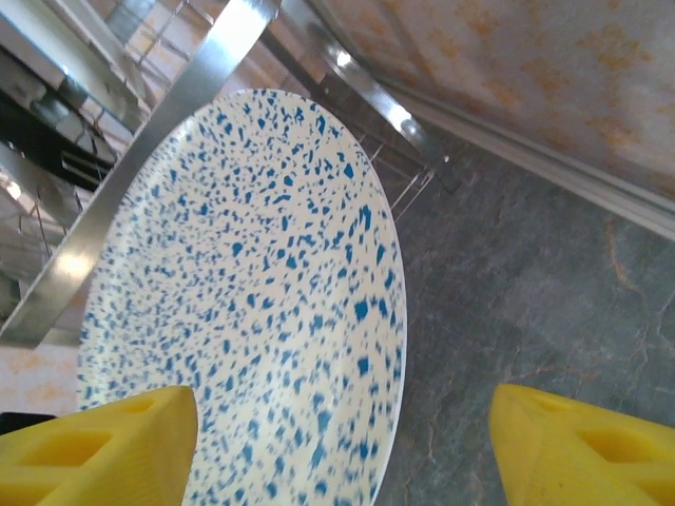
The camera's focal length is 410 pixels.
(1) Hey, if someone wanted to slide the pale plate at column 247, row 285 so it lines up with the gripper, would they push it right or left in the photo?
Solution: Right.
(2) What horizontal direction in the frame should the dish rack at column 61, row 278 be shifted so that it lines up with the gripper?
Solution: Right.
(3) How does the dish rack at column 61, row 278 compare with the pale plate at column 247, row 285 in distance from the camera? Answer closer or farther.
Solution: Farther.
